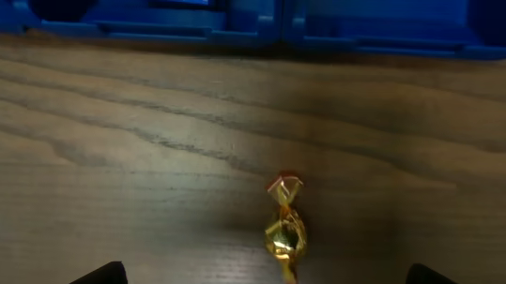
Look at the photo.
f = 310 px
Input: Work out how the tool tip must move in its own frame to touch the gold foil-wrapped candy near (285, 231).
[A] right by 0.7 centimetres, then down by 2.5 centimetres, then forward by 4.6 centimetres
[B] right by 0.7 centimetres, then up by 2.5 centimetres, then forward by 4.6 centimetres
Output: A
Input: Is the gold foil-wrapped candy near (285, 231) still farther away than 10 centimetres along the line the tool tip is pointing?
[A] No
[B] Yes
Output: A
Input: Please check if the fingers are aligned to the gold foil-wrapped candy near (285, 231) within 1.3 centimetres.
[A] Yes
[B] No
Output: B
